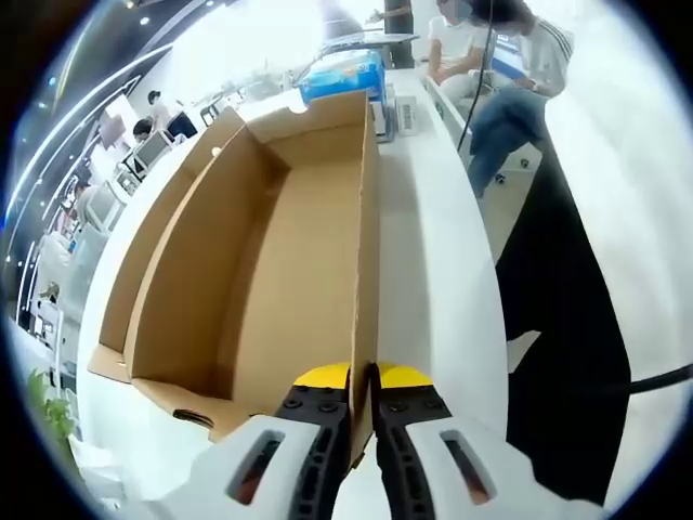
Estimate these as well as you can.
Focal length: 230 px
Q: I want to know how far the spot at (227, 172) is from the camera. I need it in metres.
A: approx. 0.198 m
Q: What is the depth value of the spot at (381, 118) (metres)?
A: approx. 0.255 m
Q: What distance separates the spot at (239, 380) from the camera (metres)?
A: approx. 0.161 m
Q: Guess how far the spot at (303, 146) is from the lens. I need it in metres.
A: approx. 0.251 m
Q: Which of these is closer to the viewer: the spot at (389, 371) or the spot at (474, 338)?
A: the spot at (389, 371)
